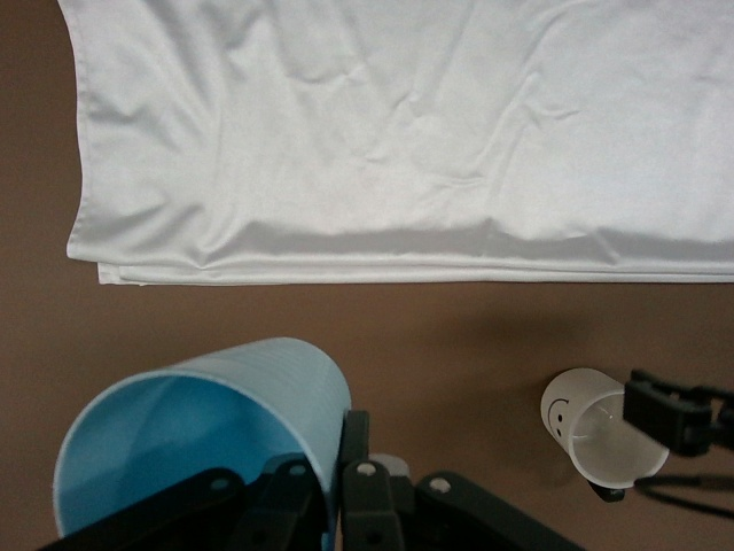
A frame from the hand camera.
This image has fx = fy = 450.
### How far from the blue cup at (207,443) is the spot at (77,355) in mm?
approx. 409 millimeters

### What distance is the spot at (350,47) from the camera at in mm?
approx. 452 millimeters

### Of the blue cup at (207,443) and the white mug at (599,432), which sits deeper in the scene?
the white mug

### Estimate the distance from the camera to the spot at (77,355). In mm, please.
approx. 489 millimeters

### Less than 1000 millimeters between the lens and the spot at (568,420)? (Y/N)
Y

